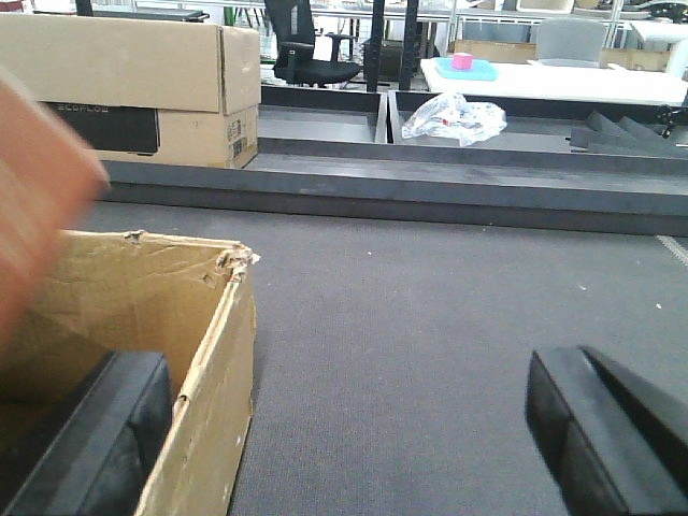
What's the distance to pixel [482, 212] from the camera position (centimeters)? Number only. 87.9
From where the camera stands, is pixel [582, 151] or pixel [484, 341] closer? pixel [484, 341]
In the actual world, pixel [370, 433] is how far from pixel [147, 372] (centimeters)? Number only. 44.6
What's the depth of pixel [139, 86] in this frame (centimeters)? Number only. 82.4
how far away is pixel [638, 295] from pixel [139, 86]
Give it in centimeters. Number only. 78.6
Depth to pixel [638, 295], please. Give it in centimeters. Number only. 73.1
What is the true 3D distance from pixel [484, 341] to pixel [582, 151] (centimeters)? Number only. 95.7
